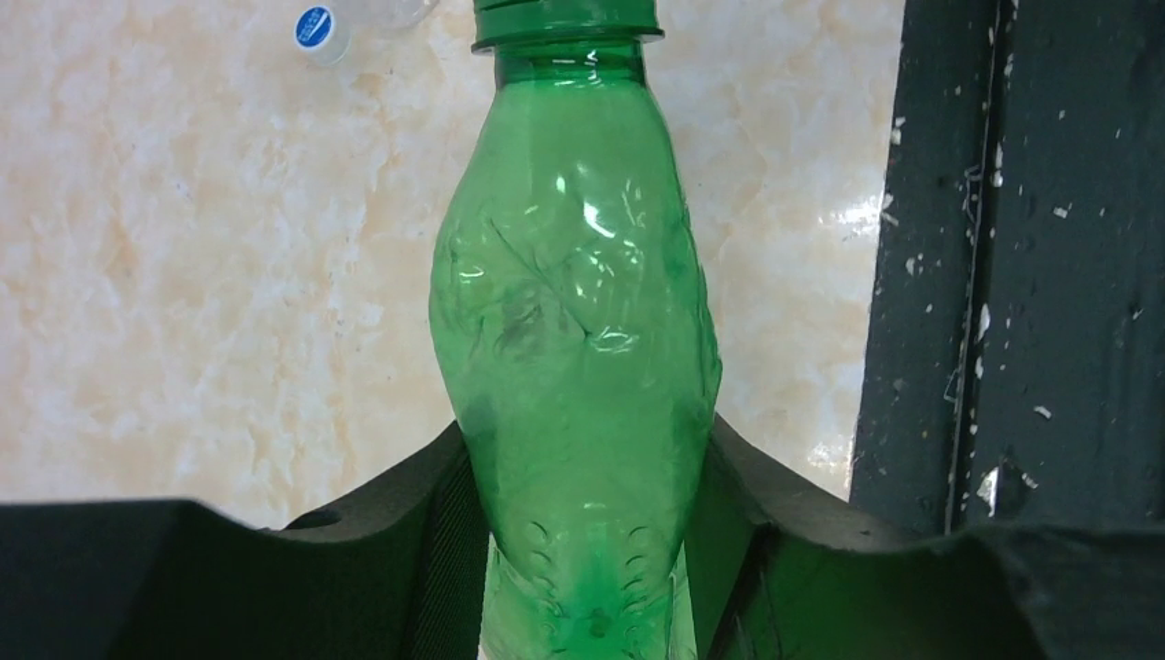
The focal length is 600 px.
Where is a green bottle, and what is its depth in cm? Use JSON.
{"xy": [572, 319], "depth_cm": 9.2}
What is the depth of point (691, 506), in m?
0.112
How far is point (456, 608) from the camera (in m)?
0.093
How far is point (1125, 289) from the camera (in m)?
0.218
